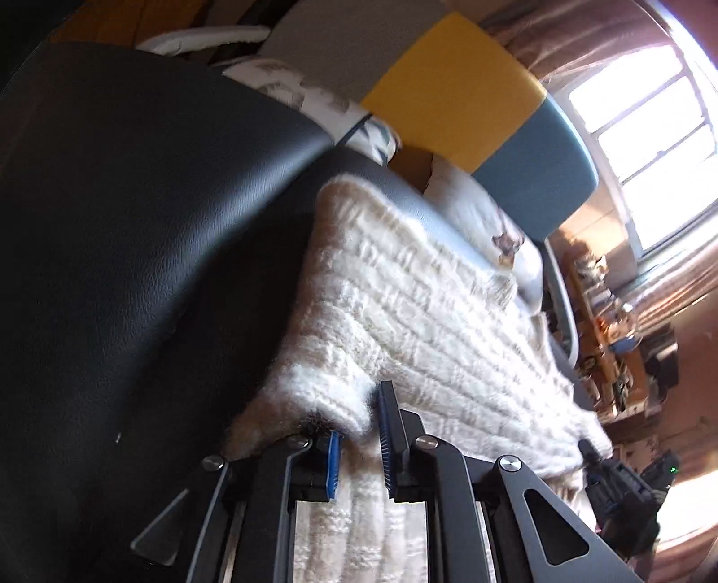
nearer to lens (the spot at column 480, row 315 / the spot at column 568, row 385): the spot at column 480, row 315
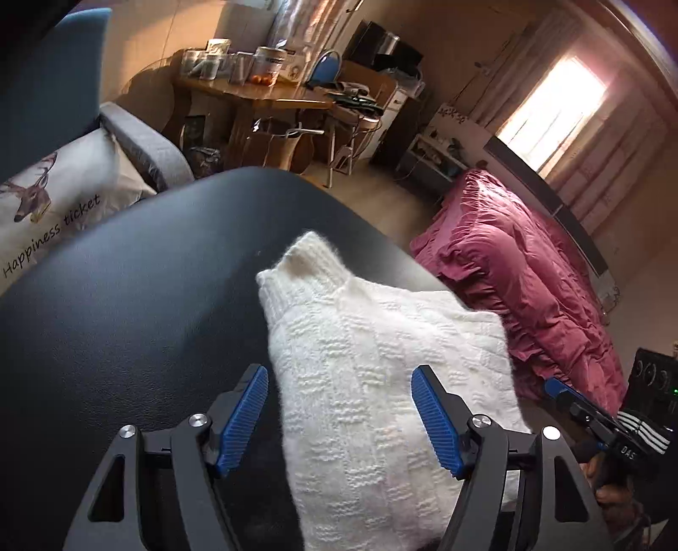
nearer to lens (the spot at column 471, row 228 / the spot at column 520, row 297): the spot at column 520, row 297
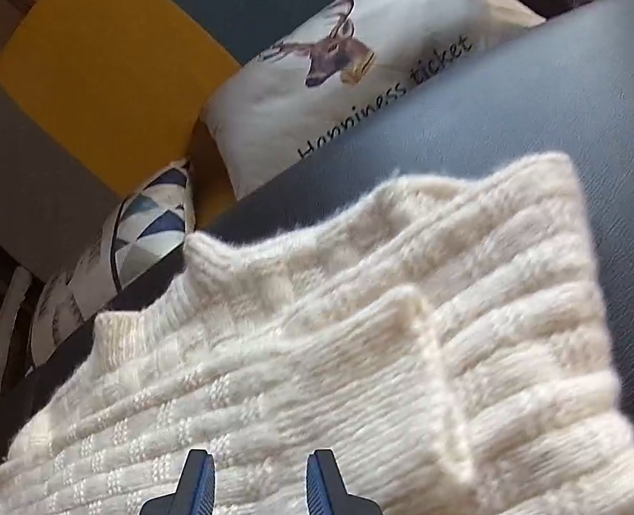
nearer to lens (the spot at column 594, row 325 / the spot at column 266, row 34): the spot at column 594, row 325
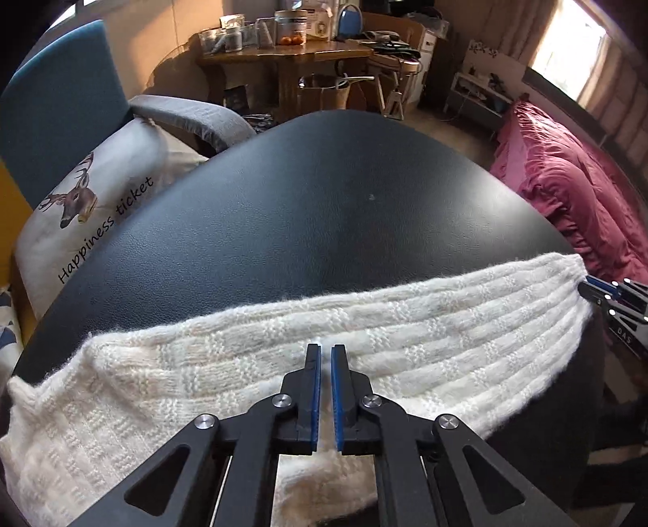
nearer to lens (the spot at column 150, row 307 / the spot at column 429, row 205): the spot at column 150, row 307
